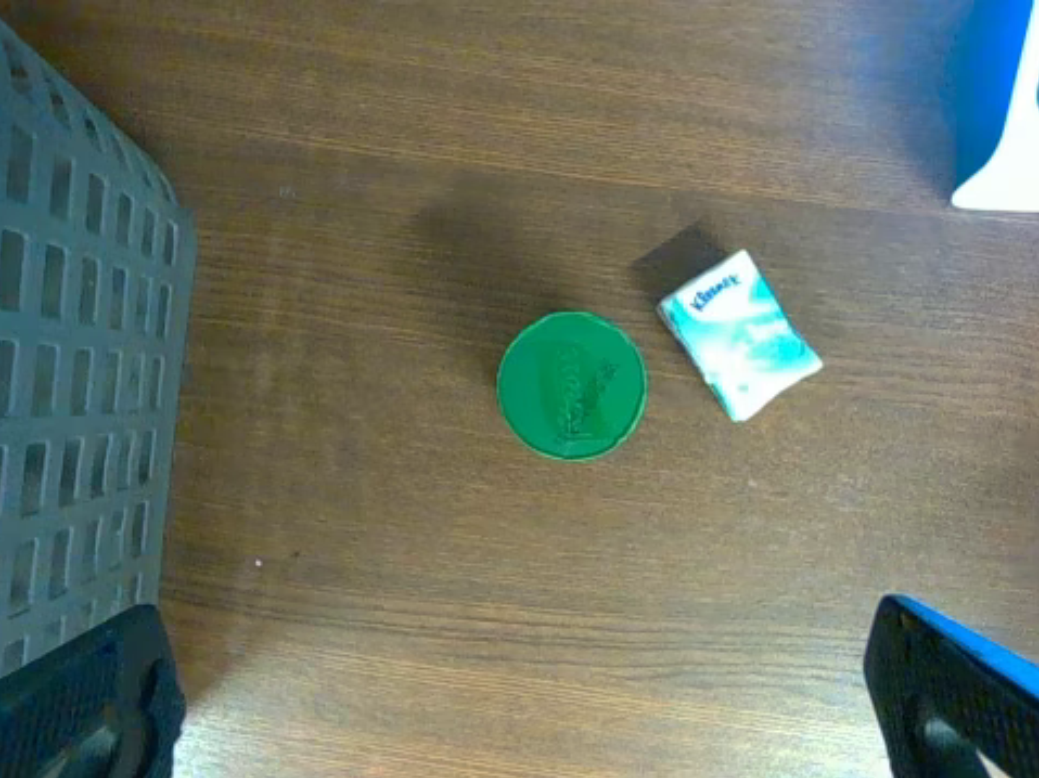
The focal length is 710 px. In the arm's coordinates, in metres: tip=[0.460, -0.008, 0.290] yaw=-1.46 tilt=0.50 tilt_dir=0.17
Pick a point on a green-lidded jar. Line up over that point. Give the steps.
Green-lidded jar: at (573, 375)
Going straight down, the gripper lands at: (539, 478)
Offset right in the picture ≈ 0.015 m
Offset up in the picture ≈ 0.052 m
Picture right, in the arm's axes = (cos(yaw), sin(yaw)) = (cos(-1.46), sin(-1.46)) = (0.111, -0.994)
Picture up, in the arm's axes = (-sin(yaw), cos(yaw)) = (0.994, 0.111)
Move = offset right × picture right + offset up × picture up = 0.015 × (0.111, -0.994) + 0.052 × (0.994, 0.111) = (0.053, -0.009) m
Goal = tip + move = (0.460, -0.008) + (0.053, -0.009) = (0.513, -0.017) m
Distance to move = √(0.053² + (-0.009)²) = 0.054 m
Lined up already (within 0.02 m)? 0.054 ≥ 0.02, so no
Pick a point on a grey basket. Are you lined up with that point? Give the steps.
Grey basket: at (14, 237)
Going straight down, the gripper lands at: (539, 478)
Offset right in the picture ≈ -0.181 m
Offset up in the picture ≈ 0.092 m
Picture right, in the arm's axes = (cos(yaw), sin(yaw)) = (cos(-1.46), sin(-1.46)) = (0.111, -0.994)
Picture up, in the arm's axes = (-sin(yaw), cos(yaw)) = (0.994, 0.111)
Move = offset right × picture right + offset up × picture up = -0.181 × (0.111, -0.994) + 0.092 × (0.994, 0.111) = (0.071, 0.190) m
Goal = tip + move = (0.460, -0.008) + (0.071, 0.190) = (0.531, 0.182) m
Distance to move = √(0.071² + 0.190²) = 0.203 m
Lined up (within 0.02 m)? 0.203 ≥ 0.02, so no
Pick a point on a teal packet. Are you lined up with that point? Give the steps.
Teal packet: at (723, 315)
Going straight down, the gripper lands at: (539, 478)
Offset right in the picture ≈ 0.093 m
Offset up in the picture ≈ 0.087 m
Picture right, in the arm's axes = (cos(yaw), sin(yaw)) = (cos(-1.46), sin(-1.46)) = (0.111, -0.994)
Picture up, in the arm's axes = (-sin(yaw), cos(yaw)) = (0.994, 0.111)
Move = offset right × picture right + offset up × picture up = 0.093 × (0.111, -0.994) + 0.087 × (0.994, 0.111) = (0.097, -0.083) m
Goal = tip + move = (0.460, -0.008) + (0.097, -0.083) = (0.557, -0.091) m
Distance to move = √(0.097² + (-0.083)²) = 0.128 m
Lined up (within 0.02 m)? 0.128 ≥ 0.02, so no
